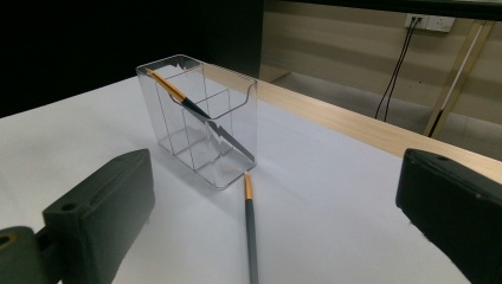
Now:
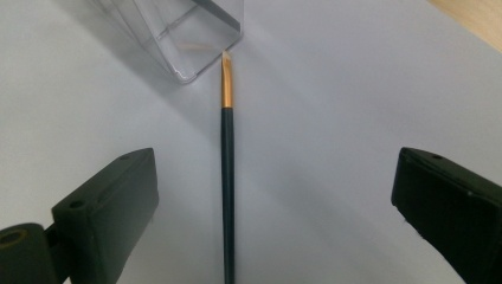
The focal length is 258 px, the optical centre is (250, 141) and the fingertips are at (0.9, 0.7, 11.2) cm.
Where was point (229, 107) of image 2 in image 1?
[250, 198]
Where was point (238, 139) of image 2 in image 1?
[257, 219]
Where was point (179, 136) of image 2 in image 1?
[216, 219]
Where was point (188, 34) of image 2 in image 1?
[223, 164]
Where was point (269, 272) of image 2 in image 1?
out of view
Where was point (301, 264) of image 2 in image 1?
out of view
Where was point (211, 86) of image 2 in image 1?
[237, 191]
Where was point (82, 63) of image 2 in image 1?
[156, 181]
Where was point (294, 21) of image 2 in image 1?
[287, 156]
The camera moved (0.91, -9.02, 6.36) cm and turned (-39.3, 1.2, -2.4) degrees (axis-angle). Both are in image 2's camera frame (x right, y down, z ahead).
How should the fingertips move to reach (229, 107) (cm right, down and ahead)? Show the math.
Same point in image 1: (250, 198)
Lens distortion: small
Corrected for the turn = (250, 198) rotated by (39.3, -1.2, 2.4) degrees = (246, 10)
Parallax in y = 10 − 107 = -97 px
Pixels from centre = 10 − 141 = -131 px
Depth = (focal length × move down − pixels from centre × move ahead) ÷ parallax = (258 × (-9.02) − (-131) × 6.36) ÷ (-97) = (-2327.16 − (-833.16)) ÷ (-97) = -1494 ÷ (-97) = 15.4 cm
Right of the camera = (x − centre x) × depth ÷ focal length = (229 − 250) × 15.4 ÷ 258 = -1.3 cm
Down from the camera = (y − centre y) × depth ÷ focal length = (107 − 141) × 15.4 ÷ 258 = -2.0 cm
From the fingertips = (right, down, depth) − fingertips = (-1.3, -2.0, 15.4) − (0.9, 0.7, 11.2) = (-2.2, -2.7, 4.2) cm
Would the fingertips close on that exact spot? no
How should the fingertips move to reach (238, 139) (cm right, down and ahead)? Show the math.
Same point in image 1: (257, 219)
Lens distortion: small
Corrected for the turn = (257, 219) rotated by (39.3, -1.2, 2.4) degrees = (252, 34)
Parallax in y = 34 − 139 = -105 px
Pixels from centre = 34 − 141 = -107 px
Depth = (focal length × move down − pixels from centre × move ahead) ÷ parallax = (258 × (-9.02) − (-107) × 6.36) ÷ (-105) = (-2327.16 − (-680.52)) ÷ (-105) = -1646.64 ÷ (-105) = 15.7 cm
Right of the camera = (x − centre x) × depth ÷ focal length = (238 − 250) × 15.7 ÷ 258 = -0.7 cm
Down from the camera = (y − centre y) × depth ÷ focal length = (139 − 141) × 15.7 ÷ 258 = -0.1 cm
From the fingertips = (right, down, depth) − fingertips = (-0.7, -0.1, 15.7) − (0.9, 0.7, 11.2) = (-1.6, -0.8, 4.5) cm
Would the fingertips close on that exact spot? no
